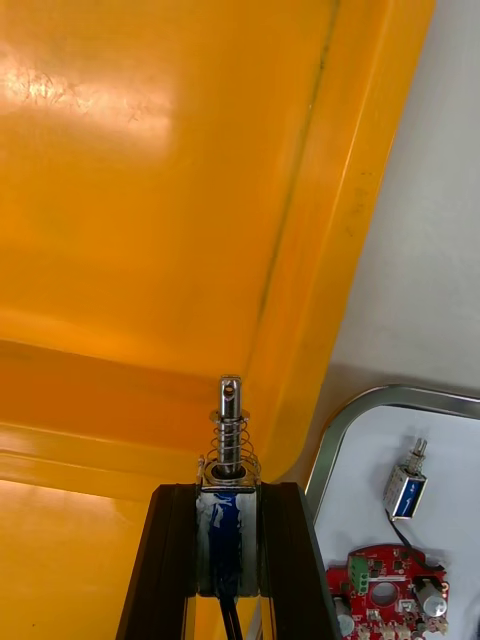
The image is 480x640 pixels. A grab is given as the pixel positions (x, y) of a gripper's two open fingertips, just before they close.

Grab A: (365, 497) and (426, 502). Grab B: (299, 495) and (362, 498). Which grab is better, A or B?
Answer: A

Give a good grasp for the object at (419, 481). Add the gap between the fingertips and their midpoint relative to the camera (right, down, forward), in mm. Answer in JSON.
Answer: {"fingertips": [[375, 475], [429, 486]], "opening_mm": 38, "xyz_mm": [112, 111, 252]}

